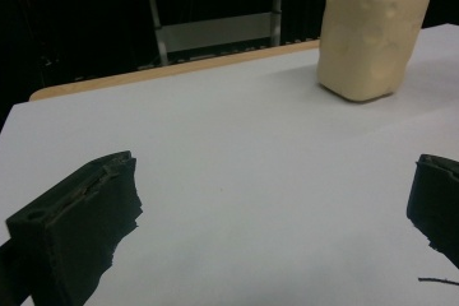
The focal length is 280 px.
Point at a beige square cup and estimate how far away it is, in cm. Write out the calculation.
Position in the image: (367, 49)
Endpoints: (319, 51), (412, 51)
Span in pixels = 412 - 319 = 93 px
Actual span ≈ 9.9 cm
Depth = focal length · actual span / span in pixels = 280 · 9.9 / 93 = 29.8 cm
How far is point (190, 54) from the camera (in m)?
1.741
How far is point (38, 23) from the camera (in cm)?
140.0
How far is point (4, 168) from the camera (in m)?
0.243
